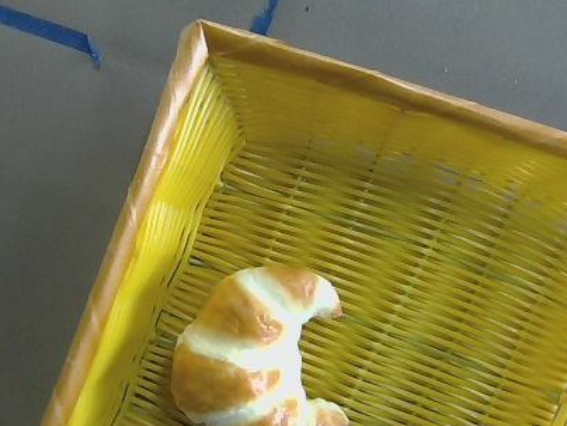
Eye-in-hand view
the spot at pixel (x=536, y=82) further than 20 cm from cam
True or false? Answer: true
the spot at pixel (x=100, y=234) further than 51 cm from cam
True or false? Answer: false
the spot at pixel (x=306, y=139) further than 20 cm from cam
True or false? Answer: true
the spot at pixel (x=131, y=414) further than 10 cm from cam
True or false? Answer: true
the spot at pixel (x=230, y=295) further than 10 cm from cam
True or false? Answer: true
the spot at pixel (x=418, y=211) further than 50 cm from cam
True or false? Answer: false
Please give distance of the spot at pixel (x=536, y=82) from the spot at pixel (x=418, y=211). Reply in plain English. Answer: Taking depth into account, the spot at pixel (x=536, y=82) and the spot at pixel (x=418, y=211) are 9.7 cm apart.
